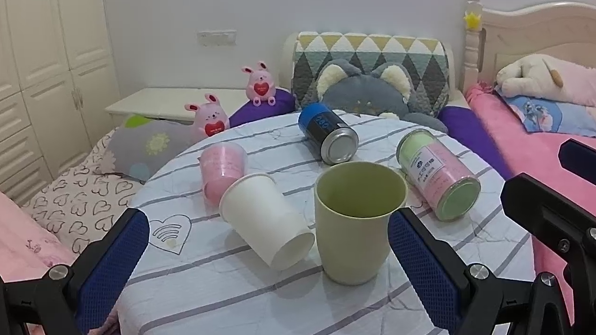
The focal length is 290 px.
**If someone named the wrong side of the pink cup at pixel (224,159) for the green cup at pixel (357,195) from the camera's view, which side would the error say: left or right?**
Left

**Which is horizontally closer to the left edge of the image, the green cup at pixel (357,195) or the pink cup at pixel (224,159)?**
The pink cup

